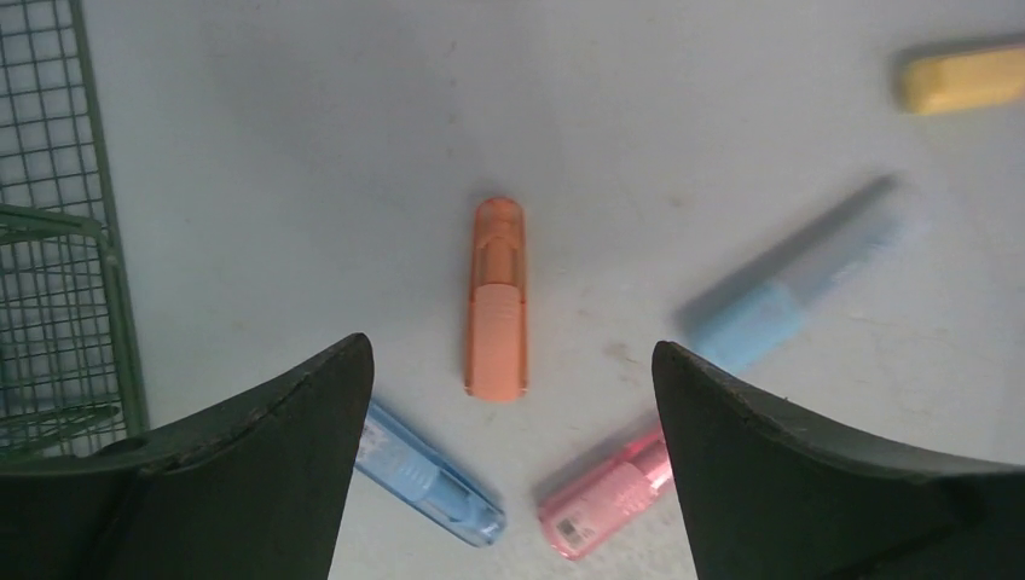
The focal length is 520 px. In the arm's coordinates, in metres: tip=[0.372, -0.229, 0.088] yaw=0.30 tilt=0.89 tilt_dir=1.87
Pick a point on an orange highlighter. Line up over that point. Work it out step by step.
Orange highlighter: pixel (496, 332)
Spot straight below the gripper: (512, 335)
Gap right in the image ≈ -0.007 m
Gap up in the image ≈ 0.001 m
Image right, in the arm's axes = (cos(yaw), sin(yaw)) = (cos(0.30), sin(0.30)) = (0.955, 0.296)
Image up, in the arm's axes = (-sin(yaw), cos(yaw)) = (-0.296, 0.955)
Move = gap right * image right + gap up * image up = -0.007 * (0.955, 0.296) + 0.001 * (-0.296, 0.955) = (-0.007, -0.001) m
Target = tip + move = (0.372, -0.229) + (-0.007, -0.001) = (0.365, -0.230) m
Distance to move = sqrt((-0.007)^2 + (-0.001)^2) = 0.007 m
Lined up to begin with (within 0.02 m)? 0.007 < 0.02, so yes
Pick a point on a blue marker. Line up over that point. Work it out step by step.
Blue marker: pixel (400, 462)
Spot straight below the gripper: (512, 335)
Gap right in the image ≈ -0.048 m
Gap up in the image ≈ -0.053 m
Image right, in the arm's axes = (cos(yaw), sin(yaw)) = (cos(0.30), sin(0.30)) = (0.955, 0.296)
Image up, in the arm's axes = (-sin(yaw), cos(yaw)) = (-0.296, 0.955)
Move = gap right * image right + gap up * image up = -0.048 * (0.955, 0.296) + (-0.053) * (-0.296, 0.955) = (-0.030, -0.065) m
Target = tip + move = (0.372, -0.229) + (-0.030, -0.065) = (0.342, -0.294) m
Distance to move = sqrt((-0.030)^2 + (-0.065)^2) = 0.072 m
Lined up to begin with (within 0.02 m)? 0.072 >= 0.02, so no
